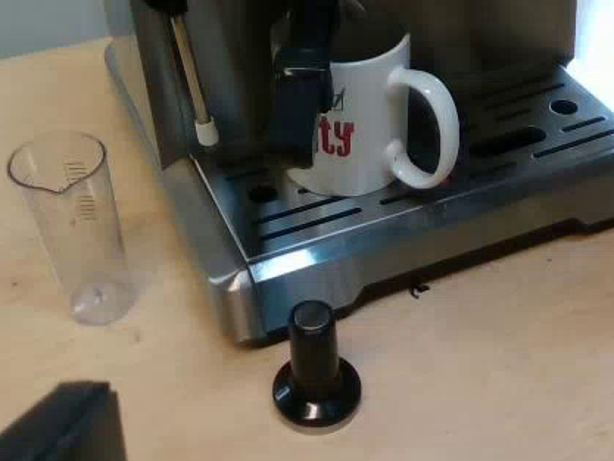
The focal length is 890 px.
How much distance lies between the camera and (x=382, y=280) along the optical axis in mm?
537

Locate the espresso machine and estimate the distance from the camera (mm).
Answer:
(230, 50), 543 mm

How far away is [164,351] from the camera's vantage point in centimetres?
53.6

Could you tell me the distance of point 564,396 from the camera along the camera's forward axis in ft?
1.627

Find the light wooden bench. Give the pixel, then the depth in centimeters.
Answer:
[532,389], 50.1 centimeters

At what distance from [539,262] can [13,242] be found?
351mm

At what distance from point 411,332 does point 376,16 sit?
0.616 feet

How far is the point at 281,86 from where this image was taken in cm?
39.0

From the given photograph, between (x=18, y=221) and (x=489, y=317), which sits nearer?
(x=489, y=317)

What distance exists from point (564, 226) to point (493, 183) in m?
0.082

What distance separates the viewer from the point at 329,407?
1.591 feet

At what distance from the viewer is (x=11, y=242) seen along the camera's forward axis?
61.5cm

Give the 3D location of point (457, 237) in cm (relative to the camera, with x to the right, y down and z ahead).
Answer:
(9.2, 0.5, 54.4)

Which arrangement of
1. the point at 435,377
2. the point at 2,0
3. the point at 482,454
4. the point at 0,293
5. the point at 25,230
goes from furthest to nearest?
the point at 2,0 → the point at 25,230 → the point at 0,293 → the point at 435,377 → the point at 482,454

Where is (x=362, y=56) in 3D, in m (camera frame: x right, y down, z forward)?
(0.031, -0.097, 0.495)

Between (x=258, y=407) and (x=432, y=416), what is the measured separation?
0.097m

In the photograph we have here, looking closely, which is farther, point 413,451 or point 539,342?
point 539,342

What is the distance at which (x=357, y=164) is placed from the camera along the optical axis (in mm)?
529

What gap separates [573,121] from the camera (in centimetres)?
59.5
